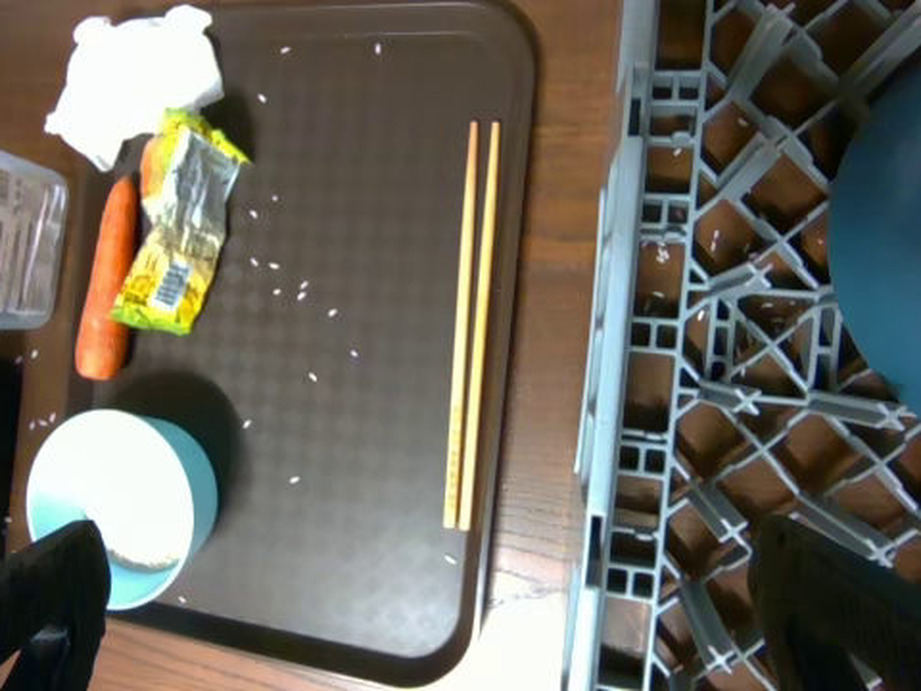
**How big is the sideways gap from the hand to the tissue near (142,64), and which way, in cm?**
19 cm left

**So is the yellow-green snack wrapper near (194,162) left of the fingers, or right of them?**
left

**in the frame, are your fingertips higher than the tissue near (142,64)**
no

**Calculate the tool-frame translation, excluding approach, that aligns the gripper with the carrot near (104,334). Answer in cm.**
22 cm left; 9 cm down

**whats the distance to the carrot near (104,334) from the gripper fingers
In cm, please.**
approximately 38 cm

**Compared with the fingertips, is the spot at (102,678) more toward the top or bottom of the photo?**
bottom

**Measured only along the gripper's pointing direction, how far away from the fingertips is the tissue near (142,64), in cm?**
approximately 36 cm

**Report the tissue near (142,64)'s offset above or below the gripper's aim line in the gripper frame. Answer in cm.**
7 cm up

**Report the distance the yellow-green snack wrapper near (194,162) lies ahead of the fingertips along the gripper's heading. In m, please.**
approximately 0.33 m

